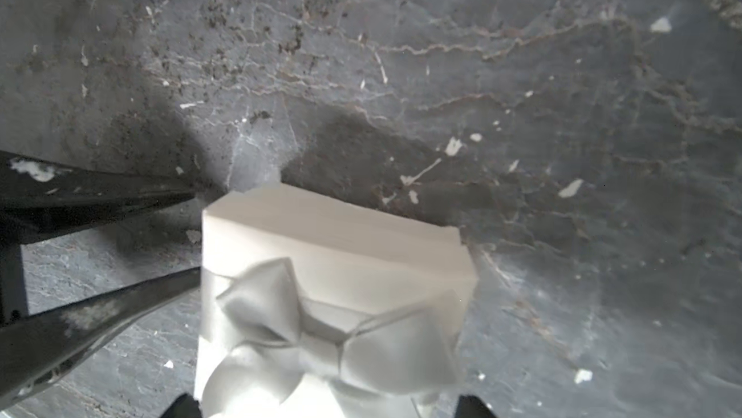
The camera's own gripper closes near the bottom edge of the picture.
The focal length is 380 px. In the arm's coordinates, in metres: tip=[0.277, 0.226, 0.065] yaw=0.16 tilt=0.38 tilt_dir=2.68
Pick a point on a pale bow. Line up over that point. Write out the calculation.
Pale bow: at (320, 330)
Spot straight below the gripper: (359, 399)
Error right in the picture ≈ -0.012 m
Error up in the picture ≈ 0.015 m
Picture right, in the arm's axes = (cos(yaw), sin(yaw)) = (cos(0.16), sin(0.16)) = (0.987, 0.159)
Picture up, in the arm's axes = (-sin(yaw), cos(yaw)) = (-0.159, 0.987)
Move = error right × picture right + error up × picture up = -0.012 × (0.987, 0.159) + 0.015 × (-0.159, 0.987) = (-0.014, 0.013) m
Goal = tip + move = (0.277, 0.226) + (-0.014, 0.013) = (0.263, 0.239) m
Distance to move = √((-0.014)² + 0.013²) = 0.019 m
Lined up before moving (within 0.02 m)? 0.019 < 0.02, so yes
